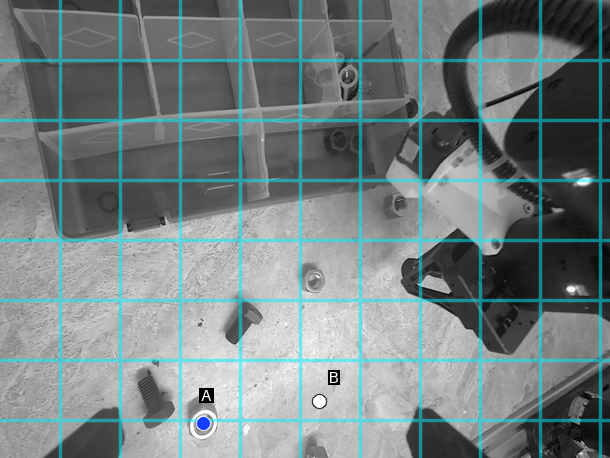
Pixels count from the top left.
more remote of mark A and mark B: mark B
